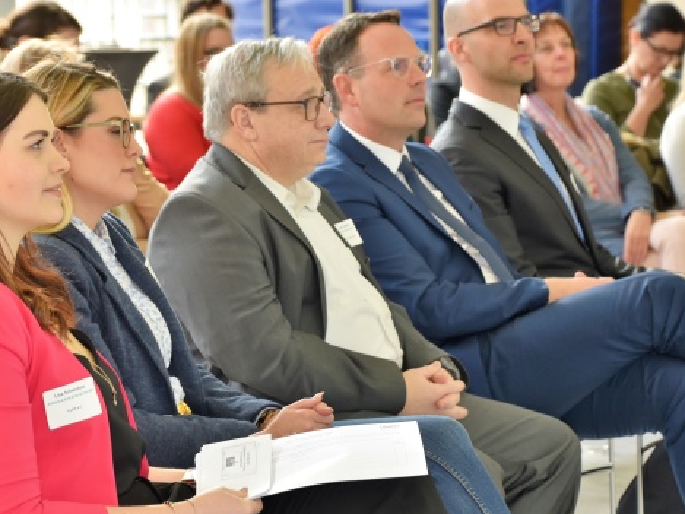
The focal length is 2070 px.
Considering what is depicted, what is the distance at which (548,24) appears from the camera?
759 centimetres

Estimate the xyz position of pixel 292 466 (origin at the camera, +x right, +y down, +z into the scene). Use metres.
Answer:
(-0.07, 0.30, 2.99)

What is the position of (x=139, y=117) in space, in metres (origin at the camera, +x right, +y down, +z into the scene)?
(-1.22, -0.84, 12.46)

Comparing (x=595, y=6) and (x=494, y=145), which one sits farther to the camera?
(x=595, y=6)

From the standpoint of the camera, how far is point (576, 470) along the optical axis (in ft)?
14.0

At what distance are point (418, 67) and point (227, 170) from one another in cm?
108

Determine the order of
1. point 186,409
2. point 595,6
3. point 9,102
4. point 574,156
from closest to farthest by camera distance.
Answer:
point 9,102
point 186,409
point 574,156
point 595,6

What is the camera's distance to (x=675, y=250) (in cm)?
710

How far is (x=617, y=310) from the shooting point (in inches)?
180

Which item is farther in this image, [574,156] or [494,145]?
[574,156]

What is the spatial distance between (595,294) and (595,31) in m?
10.2

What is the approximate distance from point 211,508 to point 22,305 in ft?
1.26

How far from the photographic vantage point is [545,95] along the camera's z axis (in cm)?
739

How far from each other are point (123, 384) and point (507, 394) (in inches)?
59.8

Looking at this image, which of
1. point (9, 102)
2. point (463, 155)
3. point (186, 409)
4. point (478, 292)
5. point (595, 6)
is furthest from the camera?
point (595, 6)

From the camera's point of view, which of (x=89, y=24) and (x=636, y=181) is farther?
(x=89, y=24)

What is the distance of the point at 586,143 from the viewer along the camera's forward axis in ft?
24.2

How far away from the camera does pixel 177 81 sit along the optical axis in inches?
325

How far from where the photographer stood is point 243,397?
383 centimetres

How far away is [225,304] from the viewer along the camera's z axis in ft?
13.1

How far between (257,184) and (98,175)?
2.49 ft

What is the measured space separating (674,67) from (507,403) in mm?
6787

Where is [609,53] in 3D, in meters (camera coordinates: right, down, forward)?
(1.91, -1.46, 14.81)
